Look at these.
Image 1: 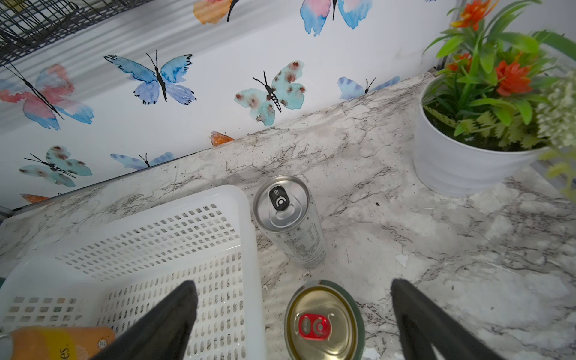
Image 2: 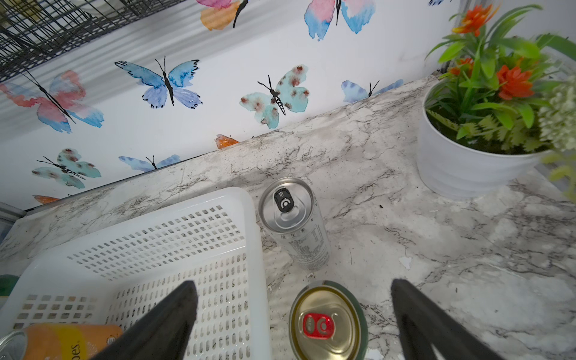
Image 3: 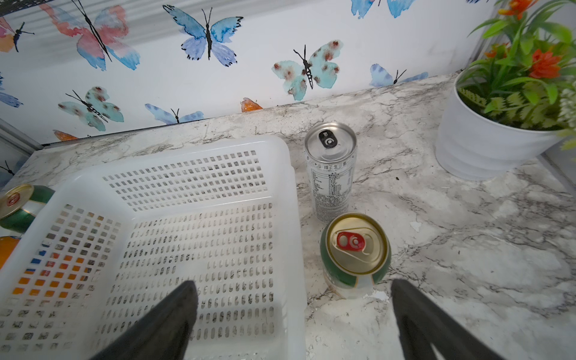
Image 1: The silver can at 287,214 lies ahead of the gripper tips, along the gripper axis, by 8.1 centimetres.
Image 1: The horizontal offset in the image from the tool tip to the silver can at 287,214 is 0.3 centimetres to the left.
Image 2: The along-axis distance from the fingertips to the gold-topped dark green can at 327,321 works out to 3.2 centimetres.
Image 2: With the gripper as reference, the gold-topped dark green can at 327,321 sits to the right.
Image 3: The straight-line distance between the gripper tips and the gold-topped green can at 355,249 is 10.1 centimetres.
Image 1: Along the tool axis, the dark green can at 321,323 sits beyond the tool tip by 2.9 centimetres.
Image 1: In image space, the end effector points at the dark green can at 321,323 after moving down.
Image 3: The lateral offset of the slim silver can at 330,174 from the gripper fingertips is 4.0 centimetres to the right.
